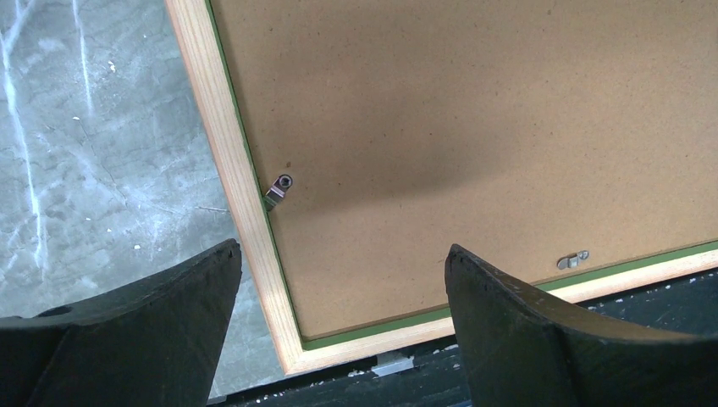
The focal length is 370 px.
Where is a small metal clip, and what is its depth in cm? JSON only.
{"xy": [571, 260], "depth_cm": 24.1}
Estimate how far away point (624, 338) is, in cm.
5.2
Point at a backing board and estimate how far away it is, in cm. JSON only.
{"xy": [494, 126], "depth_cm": 19.6}
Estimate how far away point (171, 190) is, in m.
0.185
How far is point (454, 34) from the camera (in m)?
0.174
